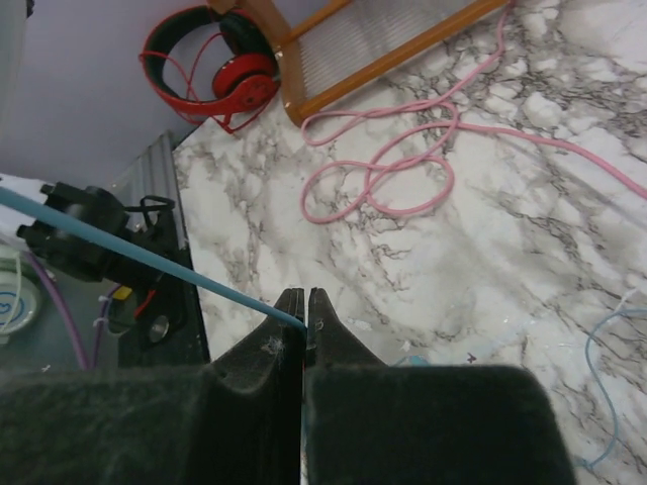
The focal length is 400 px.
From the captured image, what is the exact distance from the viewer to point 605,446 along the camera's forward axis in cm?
20.6

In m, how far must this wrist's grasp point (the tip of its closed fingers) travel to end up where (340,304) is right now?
0.189

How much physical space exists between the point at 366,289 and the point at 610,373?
17.0cm

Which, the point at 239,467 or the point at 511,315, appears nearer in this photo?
the point at 239,467

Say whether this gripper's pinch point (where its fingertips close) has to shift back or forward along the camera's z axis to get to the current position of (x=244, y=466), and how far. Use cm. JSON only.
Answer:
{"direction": "back", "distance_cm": 9.9}

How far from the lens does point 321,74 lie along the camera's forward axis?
19.53 inches

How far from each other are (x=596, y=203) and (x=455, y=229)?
94mm

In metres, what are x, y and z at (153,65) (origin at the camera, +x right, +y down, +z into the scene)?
(-0.238, -0.247, 0.538)

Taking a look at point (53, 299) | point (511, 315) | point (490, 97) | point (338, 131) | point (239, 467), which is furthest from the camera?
point (53, 299)

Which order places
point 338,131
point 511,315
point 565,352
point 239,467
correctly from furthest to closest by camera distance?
point 338,131 > point 511,315 > point 565,352 > point 239,467

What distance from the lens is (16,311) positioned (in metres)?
0.600

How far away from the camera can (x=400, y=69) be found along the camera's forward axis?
42.5 cm

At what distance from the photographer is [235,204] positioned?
0.480 metres

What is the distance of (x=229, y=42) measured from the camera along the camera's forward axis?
0.554 metres

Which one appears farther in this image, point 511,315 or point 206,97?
point 206,97

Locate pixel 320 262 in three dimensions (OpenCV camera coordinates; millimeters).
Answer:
(-5, 15, 366)

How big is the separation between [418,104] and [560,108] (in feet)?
0.414

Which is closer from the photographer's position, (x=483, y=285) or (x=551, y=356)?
(x=551, y=356)

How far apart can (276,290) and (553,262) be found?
0.234 metres

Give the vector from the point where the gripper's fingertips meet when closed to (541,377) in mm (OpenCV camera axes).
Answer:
(134, 59, 85)

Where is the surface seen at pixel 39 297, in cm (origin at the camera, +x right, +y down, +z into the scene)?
(-46.4, 8.5, 63.4)

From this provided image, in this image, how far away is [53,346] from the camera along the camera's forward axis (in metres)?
0.563

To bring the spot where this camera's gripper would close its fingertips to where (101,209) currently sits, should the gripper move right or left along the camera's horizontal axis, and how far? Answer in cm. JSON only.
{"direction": "left", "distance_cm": 22.4}

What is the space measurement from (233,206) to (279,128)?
11.5cm

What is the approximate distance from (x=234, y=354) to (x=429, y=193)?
11.02 inches

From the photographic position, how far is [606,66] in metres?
0.299

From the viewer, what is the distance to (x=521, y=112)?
321 millimetres
